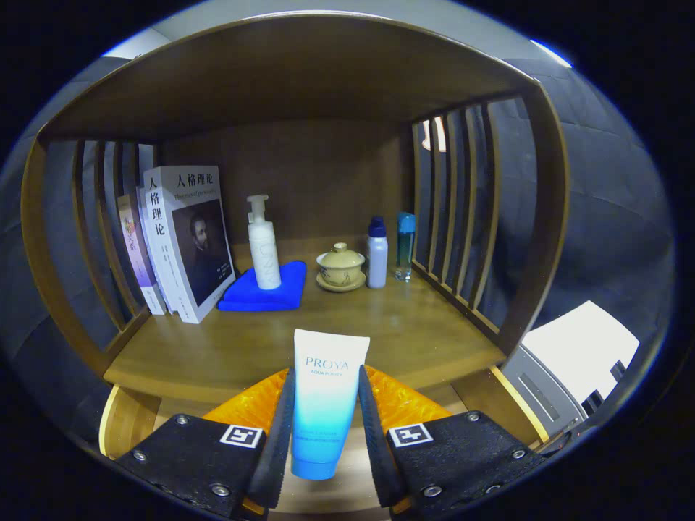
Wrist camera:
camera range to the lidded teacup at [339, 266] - 0.380 meters
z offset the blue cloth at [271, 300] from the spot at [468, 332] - 0.066 meters
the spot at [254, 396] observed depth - 0.092 meters
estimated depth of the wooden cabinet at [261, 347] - 0.267 meters
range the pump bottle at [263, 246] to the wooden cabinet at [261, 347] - 0.188 meters
